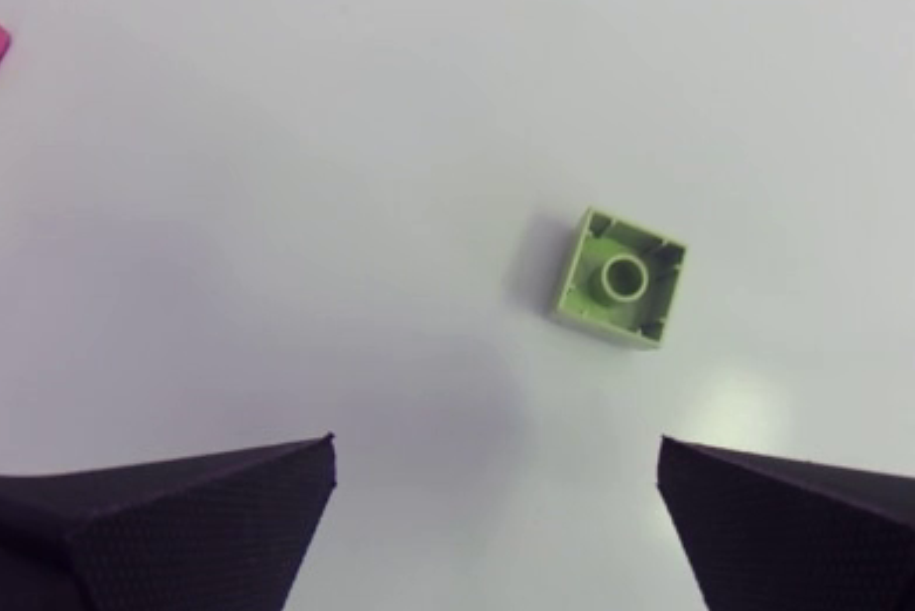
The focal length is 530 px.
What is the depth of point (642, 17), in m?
0.177
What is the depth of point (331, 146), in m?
0.165
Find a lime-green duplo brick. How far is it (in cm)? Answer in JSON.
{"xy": [621, 279], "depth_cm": 15.2}
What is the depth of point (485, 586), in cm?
15.3
